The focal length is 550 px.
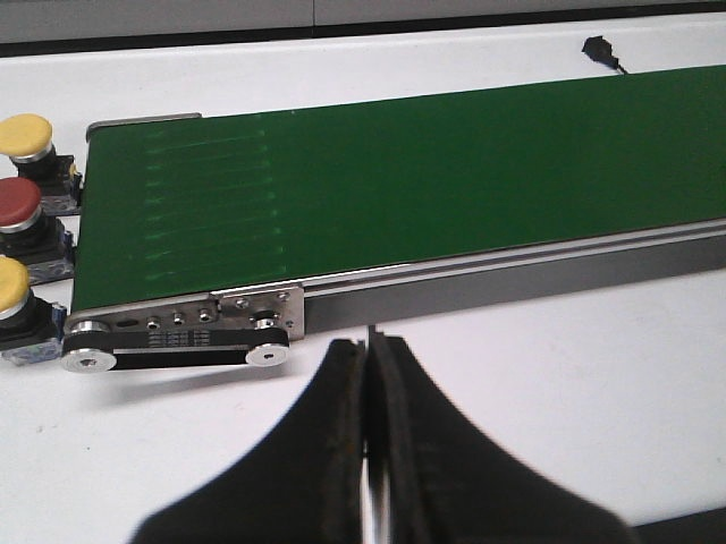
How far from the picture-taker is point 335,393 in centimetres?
9.5

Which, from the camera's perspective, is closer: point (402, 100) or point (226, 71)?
point (402, 100)

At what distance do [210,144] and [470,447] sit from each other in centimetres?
35.1

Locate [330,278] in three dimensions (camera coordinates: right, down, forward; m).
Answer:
(-0.020, 0.019, 0.335)

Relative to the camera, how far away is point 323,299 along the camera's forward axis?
1.226 feet

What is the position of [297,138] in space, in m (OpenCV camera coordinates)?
(-0.047, -0.077, 0.397)

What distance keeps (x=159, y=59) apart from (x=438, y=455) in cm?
55.9

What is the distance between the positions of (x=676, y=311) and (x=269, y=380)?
29.8 centimetres

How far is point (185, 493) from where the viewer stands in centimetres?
31.7

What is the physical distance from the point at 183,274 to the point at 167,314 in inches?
0.96

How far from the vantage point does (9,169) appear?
1.494 feet

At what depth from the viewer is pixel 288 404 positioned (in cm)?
36.1

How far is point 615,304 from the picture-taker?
41.2 cm

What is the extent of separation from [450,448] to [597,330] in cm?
35.8

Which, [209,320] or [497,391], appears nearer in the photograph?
[209,320]

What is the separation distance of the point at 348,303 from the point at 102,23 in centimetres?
38.6

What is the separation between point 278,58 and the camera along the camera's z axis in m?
0.557

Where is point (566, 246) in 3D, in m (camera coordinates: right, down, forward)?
(0.130, 0.000, 0.357)

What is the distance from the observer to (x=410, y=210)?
0.364m

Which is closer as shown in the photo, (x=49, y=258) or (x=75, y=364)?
(x=75, y=364)

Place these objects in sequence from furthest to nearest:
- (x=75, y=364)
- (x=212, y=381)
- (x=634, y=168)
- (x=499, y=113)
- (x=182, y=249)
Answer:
1. (x=499, y=113)
2. (x=634, y=168)
3. (x=212, y=381)
4. (x=182, y=249)
5. (x=75, y=364)

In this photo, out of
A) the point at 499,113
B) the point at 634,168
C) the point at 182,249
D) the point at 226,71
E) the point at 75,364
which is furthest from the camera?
the point at 226,71

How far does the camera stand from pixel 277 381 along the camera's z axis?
36.7 centimetres
